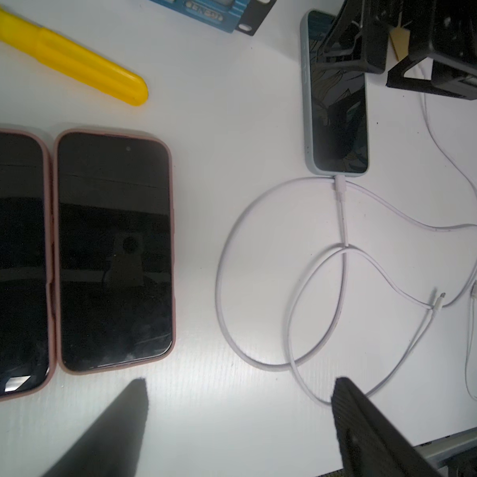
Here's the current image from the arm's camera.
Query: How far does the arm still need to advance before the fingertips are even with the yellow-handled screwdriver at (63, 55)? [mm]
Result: 136 millimetres
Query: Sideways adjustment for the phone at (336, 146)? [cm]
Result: right by 9.7 centimetres
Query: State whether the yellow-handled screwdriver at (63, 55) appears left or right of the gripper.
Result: left
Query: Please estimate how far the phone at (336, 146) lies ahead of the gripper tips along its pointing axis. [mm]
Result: 210 millimetres
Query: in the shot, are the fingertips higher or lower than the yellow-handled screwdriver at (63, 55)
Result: lower
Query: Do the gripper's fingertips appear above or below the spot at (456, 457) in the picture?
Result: above
